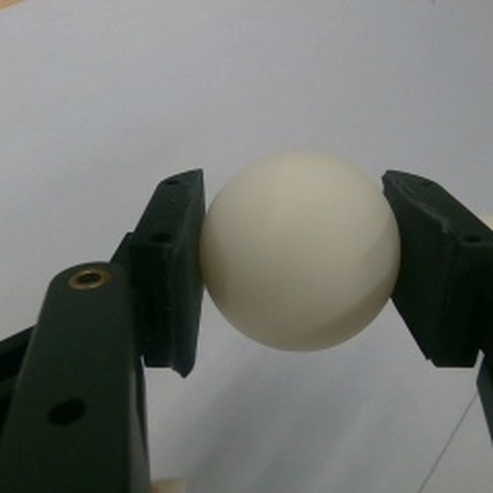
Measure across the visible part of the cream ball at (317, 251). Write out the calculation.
Real size ≈ 4.3 cm
Endpoints: (202, 251), (399, 251)
Size in the image = 399 − 202 = 197 px
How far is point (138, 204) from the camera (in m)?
0.188
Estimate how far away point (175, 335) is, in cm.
8.5
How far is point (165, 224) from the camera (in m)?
0.087
